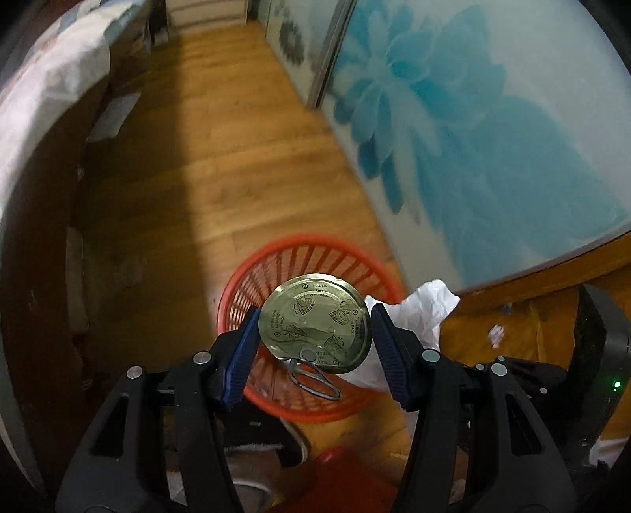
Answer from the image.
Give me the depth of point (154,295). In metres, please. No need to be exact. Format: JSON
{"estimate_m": 0.50}

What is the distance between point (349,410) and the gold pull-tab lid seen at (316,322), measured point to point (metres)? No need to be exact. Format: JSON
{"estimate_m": 0.26}

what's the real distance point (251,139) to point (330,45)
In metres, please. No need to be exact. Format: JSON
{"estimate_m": 0.38}

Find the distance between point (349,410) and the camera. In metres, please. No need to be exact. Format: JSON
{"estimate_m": 0.28}

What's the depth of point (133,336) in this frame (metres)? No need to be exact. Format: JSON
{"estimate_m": 0.45}

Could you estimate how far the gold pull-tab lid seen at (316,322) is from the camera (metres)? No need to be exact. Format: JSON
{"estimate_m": 0.11}

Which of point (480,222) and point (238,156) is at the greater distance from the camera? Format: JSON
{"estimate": "point (238,156)"}

